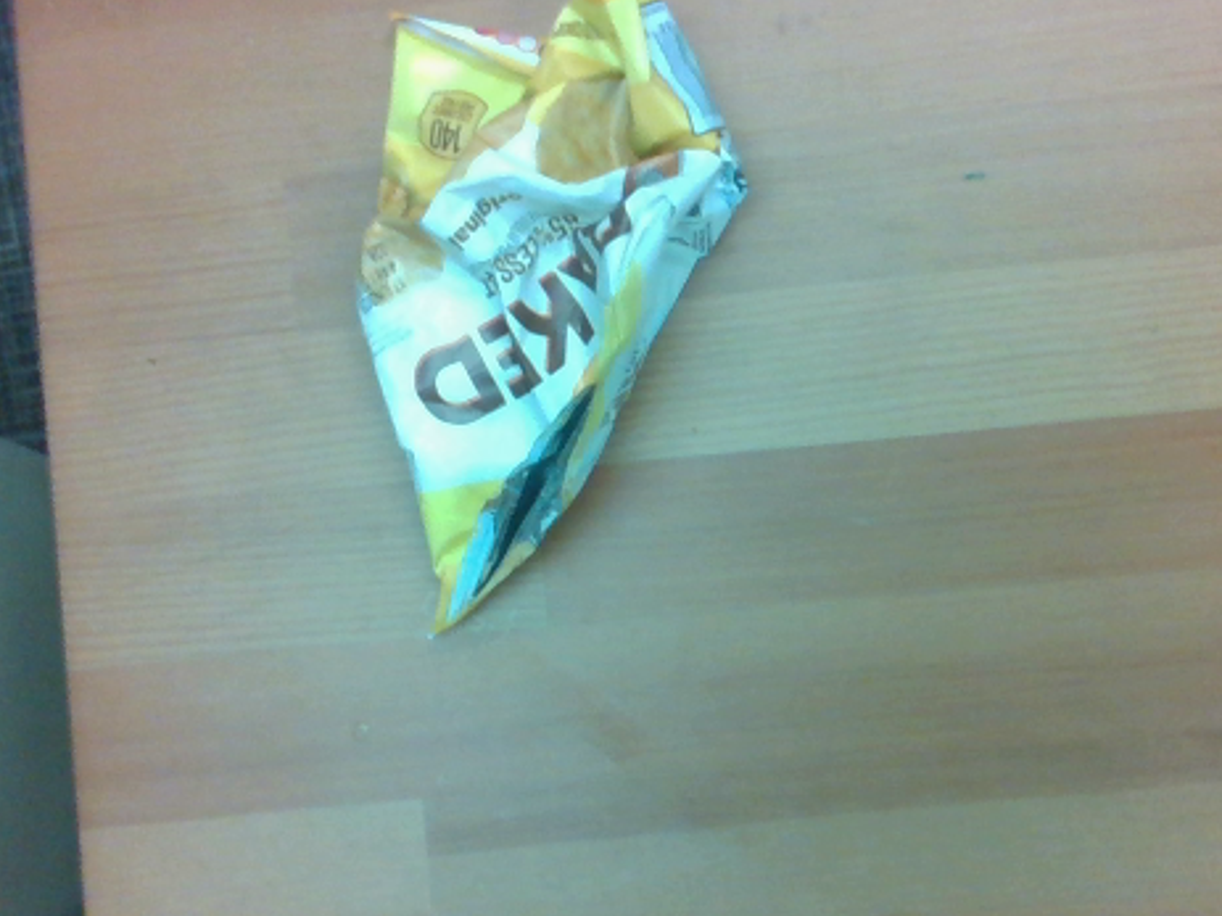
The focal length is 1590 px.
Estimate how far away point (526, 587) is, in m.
0.424
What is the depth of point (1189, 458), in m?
0.424
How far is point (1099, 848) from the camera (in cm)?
42.6
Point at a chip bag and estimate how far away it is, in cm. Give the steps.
Pixel: (563, 170)
Endpoints: (366, 326), (710, 244)
Size in pixels = √((710 − 366)² + (326 − 244)²) = 354 px
True size ≈ 9.0 cm
Depth = focal length × true size ÷ size in pixels = 1590 × 9.0 ÷ 354 = 40.4 cm
